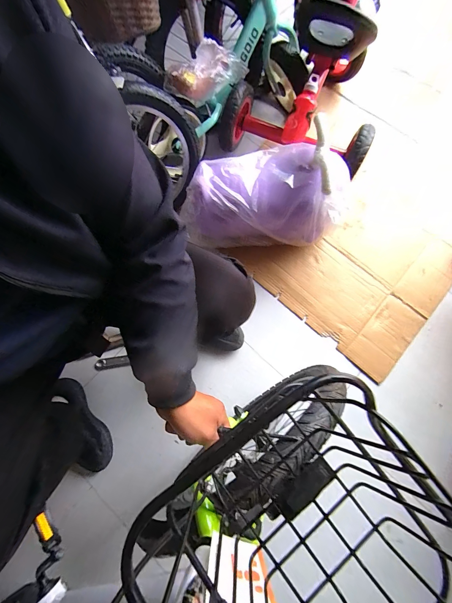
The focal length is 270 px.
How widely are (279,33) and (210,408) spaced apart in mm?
1124

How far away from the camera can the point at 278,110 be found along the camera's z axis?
1.080m

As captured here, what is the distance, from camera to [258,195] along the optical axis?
0.766 meters

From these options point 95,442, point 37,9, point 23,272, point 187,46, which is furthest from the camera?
point 187,46

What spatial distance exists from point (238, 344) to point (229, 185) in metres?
0.465

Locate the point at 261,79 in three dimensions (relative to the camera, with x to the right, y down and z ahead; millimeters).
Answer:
(137, -854, 1026)

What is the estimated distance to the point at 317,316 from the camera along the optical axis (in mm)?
880

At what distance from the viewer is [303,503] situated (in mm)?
297

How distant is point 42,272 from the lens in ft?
0.787

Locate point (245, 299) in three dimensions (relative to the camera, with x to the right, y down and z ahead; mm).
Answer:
(31, -4, 422)

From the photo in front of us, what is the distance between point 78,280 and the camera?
293 mm

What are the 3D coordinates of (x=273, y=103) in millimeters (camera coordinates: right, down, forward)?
(193, -800, 1081)

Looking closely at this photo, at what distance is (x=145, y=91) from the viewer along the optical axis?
656 millimetres

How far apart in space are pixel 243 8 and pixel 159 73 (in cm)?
32.5

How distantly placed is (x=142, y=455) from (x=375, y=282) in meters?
0.938

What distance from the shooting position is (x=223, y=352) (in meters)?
0.823

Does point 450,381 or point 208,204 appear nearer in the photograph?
point 208,204

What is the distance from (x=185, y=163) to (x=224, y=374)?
69.2cm

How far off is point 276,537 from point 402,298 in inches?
33.42

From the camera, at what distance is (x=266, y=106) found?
3.606ft

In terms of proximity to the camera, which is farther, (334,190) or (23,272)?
(334,190)

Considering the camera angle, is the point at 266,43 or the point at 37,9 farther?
the point at 266,43

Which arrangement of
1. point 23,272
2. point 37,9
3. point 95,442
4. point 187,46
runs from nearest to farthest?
1. point 37,9
2. point 23,272
3. point 95,442
4. point 187,46
